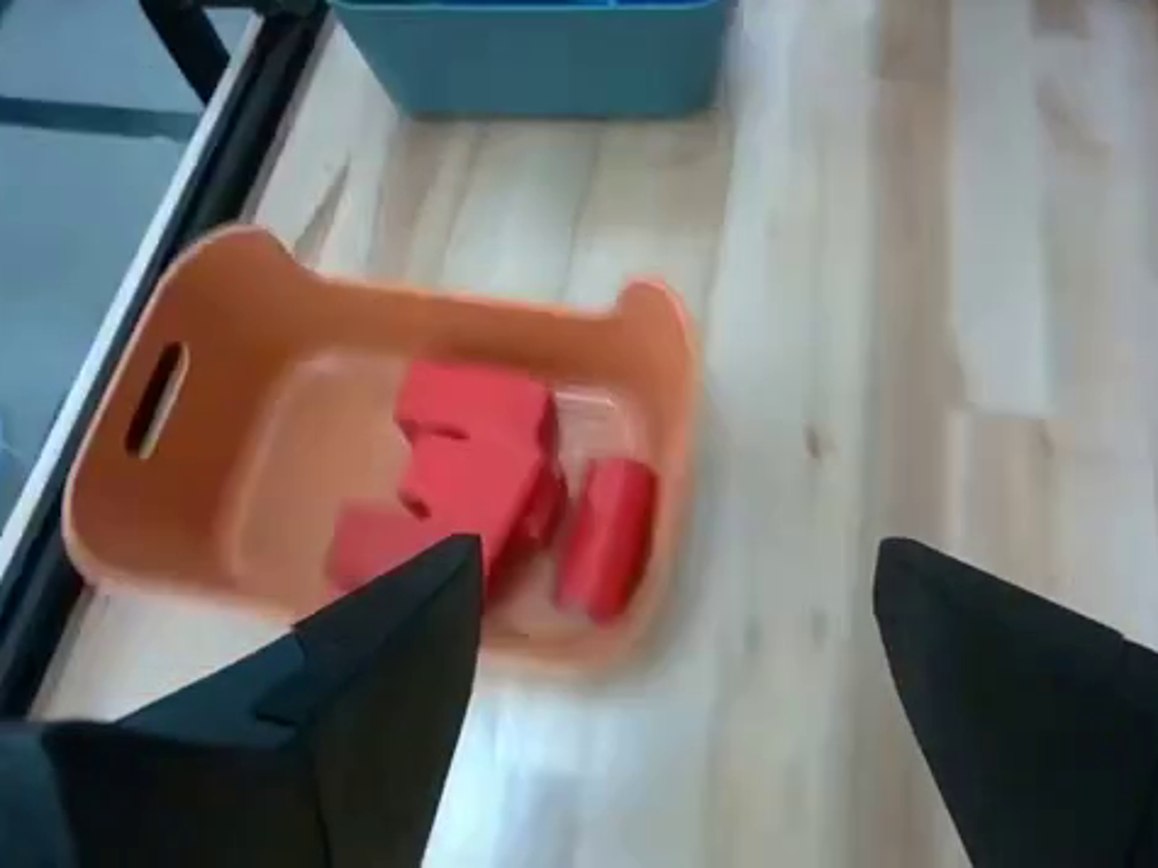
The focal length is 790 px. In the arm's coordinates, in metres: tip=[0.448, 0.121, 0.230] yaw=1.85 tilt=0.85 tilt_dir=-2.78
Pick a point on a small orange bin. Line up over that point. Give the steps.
Small orange bin: at (242, 437)
Spot straight below the gripper: (698, 757)
Gap right in the picture: about -0.191 m
Gap up in the picture: about 0.129 m
Picture right, in the arm's axes = (cos(yaw), sin(yaw)) = (cos(1.85), sin(1.85)) = (-0.276, 0.961)
Picture up, in the arm's axes = (-sin(yaw), cos(yaw)) = (-0.961, -0.276)
Move = gap right * picture right + gap up * picture up = -0.191 * (-0.276, 0.961) + 0.129 * (-0.961, -0.276) = (-0.071, -0.219) m
Target = tip + move = (0.448, 0.121) + (-0.071, -0.219) = (0.377, -0.098) m
Length of the move = sqrt((-0.071)^2 + (-0.219)^2) = 0.230 m
Lined up already (within 0.02 m)? 0.230 >= 0.02, so no
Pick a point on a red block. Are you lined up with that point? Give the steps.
Red block: at (610, 530)
Spot straight below the gripper: (698, 757)
Gap right in the picture: about -0.028 m
Gap up in the picture: about 0.076 m
Picture right, in the arm's axes = (cos(yaw), sin(yaw)) = (cos(1.85), sin(1.85)) = (-0.276, 0.961)
Picture up, in the arm's axes = (-sin(yaw), cos(yaw)) = (-0.961, -0.276)
Move = gap right * picture right + gap up * picture up = -0.028 * (-0.276, 0.961) + 0.076 * (-0.961, -0.276) = (-0.065, -0.048) m
Target = tip + move = (0.448, 0.121) + (-0.065, -0.048) = (0.383, 0.073) m
Length of the move = sqrt((-0.065)^2 + (-0.048)^2) = 0.081 m
Lined up (within 0.02 m)? 0.081 >= 0.02, so no
